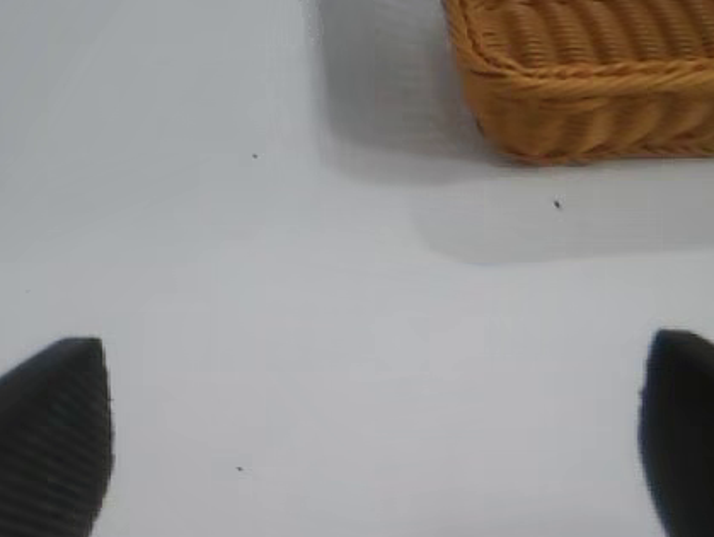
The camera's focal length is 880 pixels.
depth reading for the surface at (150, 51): 0.481 m.
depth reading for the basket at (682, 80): 0.355 m.
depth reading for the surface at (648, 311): 0.390 m.
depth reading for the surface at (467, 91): 0.393 m.
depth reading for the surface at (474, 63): 0.363 m.
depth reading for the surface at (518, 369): 0.373 m.
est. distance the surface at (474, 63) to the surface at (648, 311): 0.135 m.
